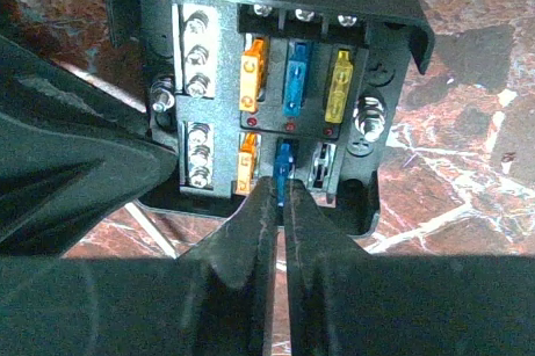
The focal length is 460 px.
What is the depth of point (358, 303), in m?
0.032
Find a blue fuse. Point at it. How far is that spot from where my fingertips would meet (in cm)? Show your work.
Where the fingertips would meet: pixel (267, 184), depth ≈ 14.9 cm
Blue fuse: pixel (301, 52), depth ≈ 12.8 cm
Ahead = object depth − fingertip depth = 12.8 − 14.9 = -2.1 cm
Right of the fingertips ≈ 1.0 cm
Down from the fingertips ≈ -3.9 cm
Total distance = √(ahead² + right² + down²) = √((-2.1)² + 1.0² + (-3.9)²) = 4.5 cm
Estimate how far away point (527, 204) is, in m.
0.189
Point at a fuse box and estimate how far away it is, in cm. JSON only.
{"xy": [275, 66], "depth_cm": 13.4}
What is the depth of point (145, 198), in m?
0.164
